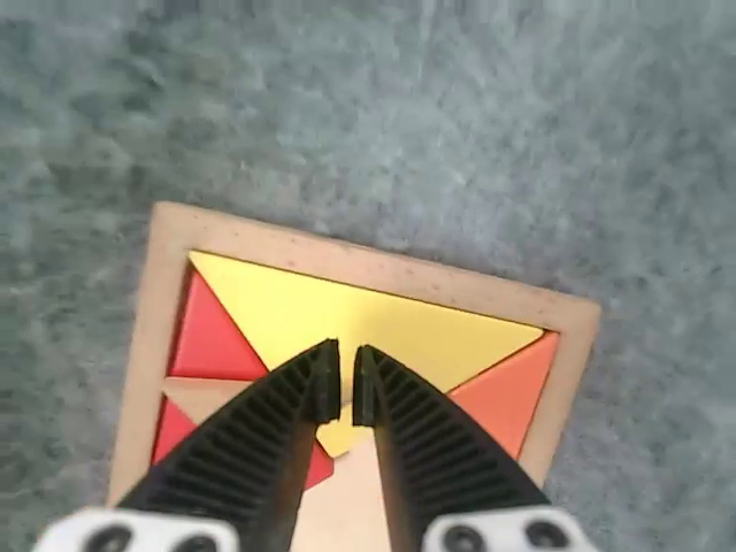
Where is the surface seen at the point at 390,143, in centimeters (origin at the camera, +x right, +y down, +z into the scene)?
(0.3, -3.6, 13.9)

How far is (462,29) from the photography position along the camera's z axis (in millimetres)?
135

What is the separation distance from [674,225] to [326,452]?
0.391 feet

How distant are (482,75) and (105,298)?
4.64 inches

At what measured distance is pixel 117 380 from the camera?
0.480 ft

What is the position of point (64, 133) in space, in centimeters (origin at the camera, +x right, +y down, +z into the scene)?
(-8.0, -3.6, 13.2)

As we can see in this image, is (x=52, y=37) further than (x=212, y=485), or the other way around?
(x=52, y=37)

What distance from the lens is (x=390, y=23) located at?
13.4 cm

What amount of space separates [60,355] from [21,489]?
4.4cm

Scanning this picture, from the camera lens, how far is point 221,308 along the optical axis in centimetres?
13.6

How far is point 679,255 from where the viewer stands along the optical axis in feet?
0.50

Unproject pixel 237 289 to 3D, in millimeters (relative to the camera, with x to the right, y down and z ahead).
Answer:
(-37, 3, 134)

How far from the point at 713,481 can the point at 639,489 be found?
0.03 m

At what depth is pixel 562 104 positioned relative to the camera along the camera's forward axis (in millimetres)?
141

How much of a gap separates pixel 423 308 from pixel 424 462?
57mm

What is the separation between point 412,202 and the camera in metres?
0.14

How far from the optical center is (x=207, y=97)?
133 mm

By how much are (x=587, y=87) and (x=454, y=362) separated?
0.08m

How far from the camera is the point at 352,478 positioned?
0.509 ft

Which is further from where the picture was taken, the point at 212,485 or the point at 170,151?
the point at 170,151
